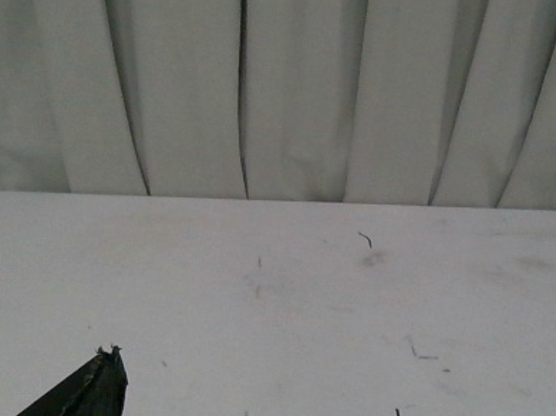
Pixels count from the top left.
1. Range to the spot at pixel (49, 117)? Say it as you would aloud.
Sixty-seven centimetres.
2. Please tell me the depth of the spot at pixel (289, 362) as seen from the camera. Say it as you would aloud.
Forty-six centimetres.
3. From where this photo was taken, how far away is the spot at pixel (460, 92)? Say it as you would aloud.
Sixty-two centimetres.
